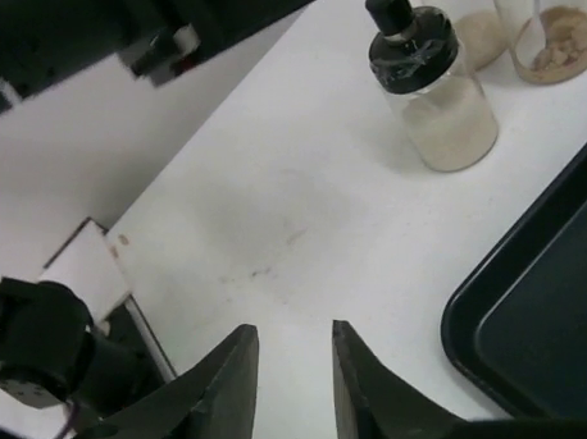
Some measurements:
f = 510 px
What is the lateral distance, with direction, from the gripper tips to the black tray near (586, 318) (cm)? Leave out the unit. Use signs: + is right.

16.7

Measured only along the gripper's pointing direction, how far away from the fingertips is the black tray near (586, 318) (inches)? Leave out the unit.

3.3

